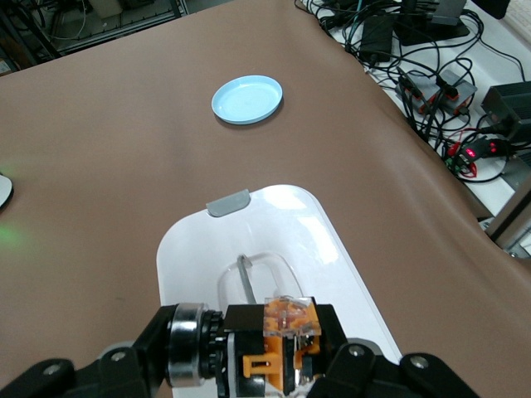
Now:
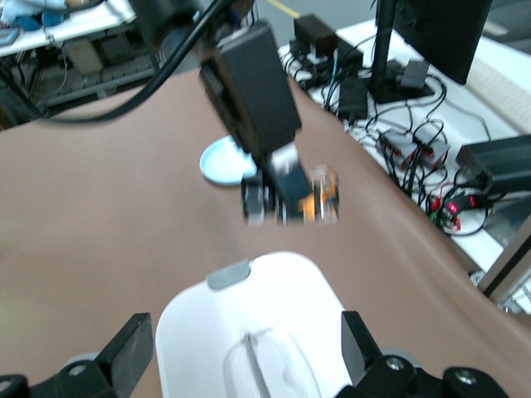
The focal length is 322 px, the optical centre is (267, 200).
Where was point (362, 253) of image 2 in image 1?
[370, 195]
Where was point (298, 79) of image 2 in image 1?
[319, 17]
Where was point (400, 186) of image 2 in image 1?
[417, 130]
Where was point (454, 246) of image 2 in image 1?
[466, 192]
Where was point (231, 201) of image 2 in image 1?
[239, 140]
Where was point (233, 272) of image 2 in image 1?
[233, 201]
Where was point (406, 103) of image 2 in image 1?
[435, 44]
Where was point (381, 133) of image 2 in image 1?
[402, 74]
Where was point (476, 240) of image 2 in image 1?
[492, 187]
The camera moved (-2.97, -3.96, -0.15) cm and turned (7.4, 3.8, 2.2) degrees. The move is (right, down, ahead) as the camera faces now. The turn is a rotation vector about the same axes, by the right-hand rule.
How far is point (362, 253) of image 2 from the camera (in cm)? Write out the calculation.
Same point in image 1: (370, 195)
Lens distortion: small
Corrected for the turn = (370, 195) rotated by (-7.4, -3.8, -2.2) degrees = (348, 233)
Disparity in y = 233 - 253 = -20 px
Pixels from centre = 233 - 200 = 33 px
Depth = (focal length * move down - pixels from centre * move ahead) / disparity = (322 * (-3.96) - 33 * (-0.15)) / (-20) = (-1275.12 - (-4.95)) / (-20) = -1270.17 / (-20) = 63.5 cm
